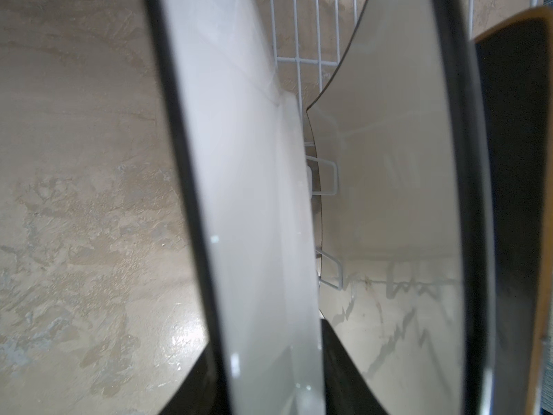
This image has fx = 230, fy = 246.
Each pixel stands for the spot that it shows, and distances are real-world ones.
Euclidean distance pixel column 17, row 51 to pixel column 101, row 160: 9.2 cm
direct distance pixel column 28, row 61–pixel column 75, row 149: 6.8 cm
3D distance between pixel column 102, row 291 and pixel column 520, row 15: 30.9 cm
